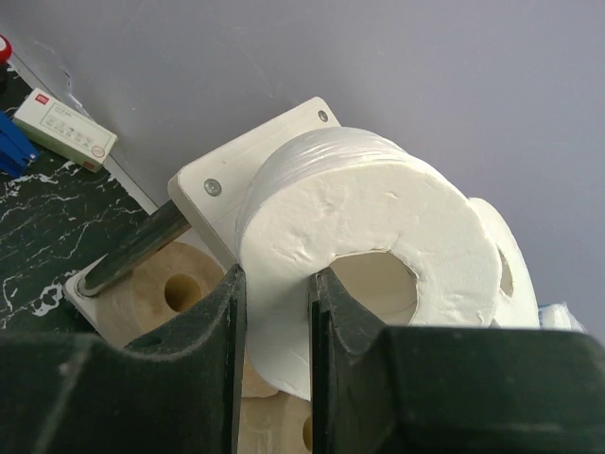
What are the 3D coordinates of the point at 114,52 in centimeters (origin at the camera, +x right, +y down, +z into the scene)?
(-24.0, -22.7, 46.9)

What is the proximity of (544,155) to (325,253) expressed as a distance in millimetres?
315

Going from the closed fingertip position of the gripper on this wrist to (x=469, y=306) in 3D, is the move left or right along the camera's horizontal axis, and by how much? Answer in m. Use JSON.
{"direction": "right", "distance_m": 0.073}

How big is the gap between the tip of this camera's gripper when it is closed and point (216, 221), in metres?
0.09

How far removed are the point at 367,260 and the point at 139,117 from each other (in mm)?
478

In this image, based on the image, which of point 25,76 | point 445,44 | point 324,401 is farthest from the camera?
point 25,76

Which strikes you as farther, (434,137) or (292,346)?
(434,137)

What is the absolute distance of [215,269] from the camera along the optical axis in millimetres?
421

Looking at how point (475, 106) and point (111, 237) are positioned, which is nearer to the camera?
point (475, 106)

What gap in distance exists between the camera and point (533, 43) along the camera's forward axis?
302 mm

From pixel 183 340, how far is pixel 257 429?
0.42 metres

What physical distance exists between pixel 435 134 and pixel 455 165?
1.51 inches

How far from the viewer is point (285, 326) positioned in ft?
0.47

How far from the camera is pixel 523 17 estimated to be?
296 mm

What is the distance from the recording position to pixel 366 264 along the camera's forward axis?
149mm

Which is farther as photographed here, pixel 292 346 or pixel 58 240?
pixel 58 240

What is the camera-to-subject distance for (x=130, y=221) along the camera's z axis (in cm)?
54.9

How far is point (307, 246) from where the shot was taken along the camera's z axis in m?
0.13

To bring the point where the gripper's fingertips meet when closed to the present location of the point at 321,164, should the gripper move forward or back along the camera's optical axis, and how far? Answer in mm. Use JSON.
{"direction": "back", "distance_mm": 24}

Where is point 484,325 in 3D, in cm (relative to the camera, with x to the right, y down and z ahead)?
(7.2, 3.8, 14.7)

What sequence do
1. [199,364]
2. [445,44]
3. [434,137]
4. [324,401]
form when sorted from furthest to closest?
[434,137]
[445,44]
[324,401]
[199,364]

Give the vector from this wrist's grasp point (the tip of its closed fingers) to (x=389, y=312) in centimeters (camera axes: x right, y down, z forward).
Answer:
(4.4, 1.7, 0.4)

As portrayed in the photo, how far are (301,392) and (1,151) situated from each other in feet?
1.61

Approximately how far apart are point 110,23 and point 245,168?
341 mm

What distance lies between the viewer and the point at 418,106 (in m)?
0.36

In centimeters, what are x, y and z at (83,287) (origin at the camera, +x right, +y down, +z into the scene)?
(-24.7, 6.4, 41.4)

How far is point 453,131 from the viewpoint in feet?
1.20
